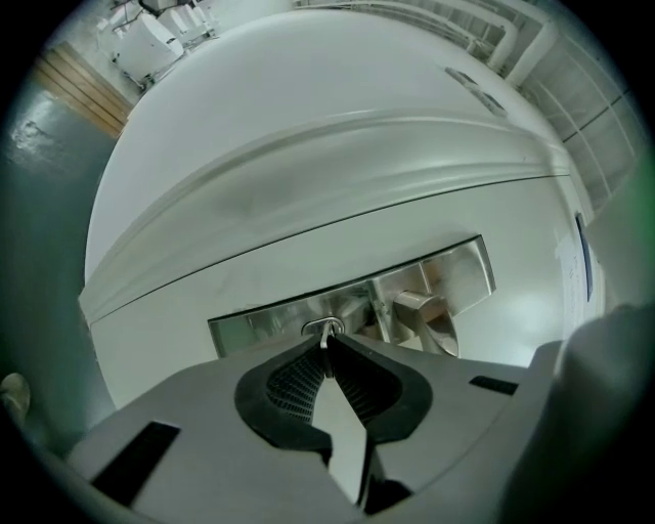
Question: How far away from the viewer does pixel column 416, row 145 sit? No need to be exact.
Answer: roughly 5 in

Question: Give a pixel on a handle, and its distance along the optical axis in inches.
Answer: column 420, row 305, 3 in

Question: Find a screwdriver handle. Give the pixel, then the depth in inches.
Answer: The camera can't see the screwdriver handle from here.

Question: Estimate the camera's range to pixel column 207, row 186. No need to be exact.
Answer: roughly 5 in

